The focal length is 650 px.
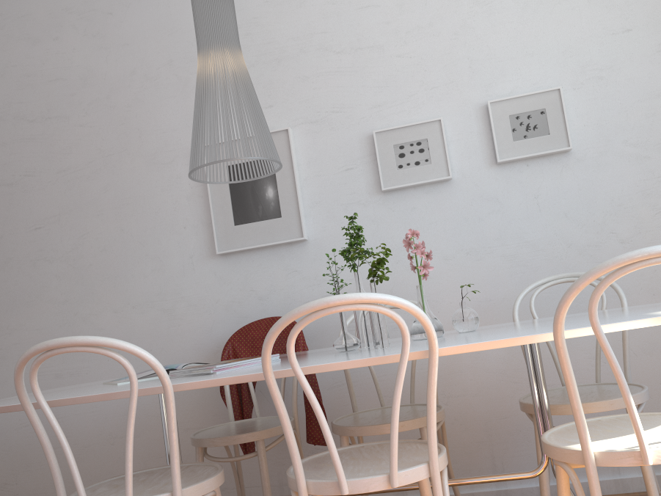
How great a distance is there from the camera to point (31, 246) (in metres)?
3.28

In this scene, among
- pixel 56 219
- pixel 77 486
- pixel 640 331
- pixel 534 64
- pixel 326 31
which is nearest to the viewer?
pixel 77 486

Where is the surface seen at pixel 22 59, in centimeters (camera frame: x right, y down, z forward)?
(-157, -96, 337)

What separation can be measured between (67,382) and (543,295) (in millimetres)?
2282

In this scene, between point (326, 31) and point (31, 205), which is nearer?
point (326, 31)

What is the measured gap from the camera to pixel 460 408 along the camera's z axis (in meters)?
2.80

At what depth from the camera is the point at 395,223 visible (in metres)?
2.92

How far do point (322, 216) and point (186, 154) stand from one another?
0.74 meters

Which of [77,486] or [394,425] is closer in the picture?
[394,425]

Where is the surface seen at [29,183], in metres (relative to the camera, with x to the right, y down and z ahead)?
(-1.51, -0.32, 3.31)

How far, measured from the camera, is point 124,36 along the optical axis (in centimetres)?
327

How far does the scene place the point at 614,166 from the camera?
2755mm

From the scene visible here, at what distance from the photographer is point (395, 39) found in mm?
2989

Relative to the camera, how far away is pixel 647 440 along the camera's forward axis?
139 cm

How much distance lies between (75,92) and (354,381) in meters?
2.00

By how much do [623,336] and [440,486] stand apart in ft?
3.64

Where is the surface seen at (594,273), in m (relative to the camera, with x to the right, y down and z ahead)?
(0.51, 0.05, 1.26)

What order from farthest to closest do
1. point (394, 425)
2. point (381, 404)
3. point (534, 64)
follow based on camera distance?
point (534, 64) > point (381, 404) > point (394, 425)

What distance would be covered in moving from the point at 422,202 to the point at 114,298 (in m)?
1.55

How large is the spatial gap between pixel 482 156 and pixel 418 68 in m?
0.50

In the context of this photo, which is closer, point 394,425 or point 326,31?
point 394,425

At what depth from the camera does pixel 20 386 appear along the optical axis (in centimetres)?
156

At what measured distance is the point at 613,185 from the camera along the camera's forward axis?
9.02 ft
